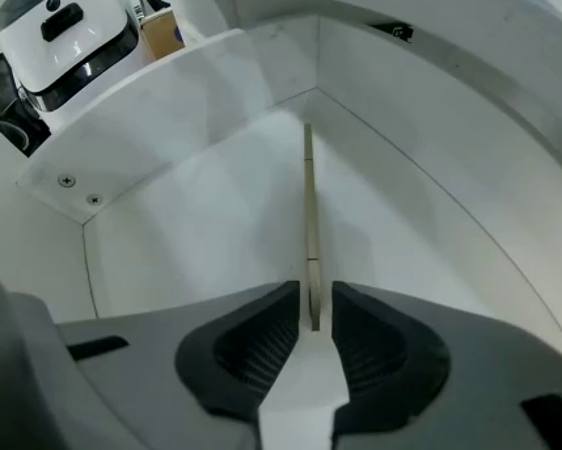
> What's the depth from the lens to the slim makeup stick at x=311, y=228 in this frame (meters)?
About 0.128 m.
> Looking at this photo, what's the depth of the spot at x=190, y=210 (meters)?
About 0.152 m.
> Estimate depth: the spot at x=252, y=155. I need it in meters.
About 0.162 m.
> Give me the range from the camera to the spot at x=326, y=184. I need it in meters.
About 0.144 m.
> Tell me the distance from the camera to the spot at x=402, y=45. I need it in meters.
About 0.083 m.
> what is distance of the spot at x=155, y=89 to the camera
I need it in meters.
About 0.112 m.
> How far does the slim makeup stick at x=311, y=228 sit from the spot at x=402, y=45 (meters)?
About 0.144 m.
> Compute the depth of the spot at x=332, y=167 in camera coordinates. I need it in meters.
About 0.148 m.
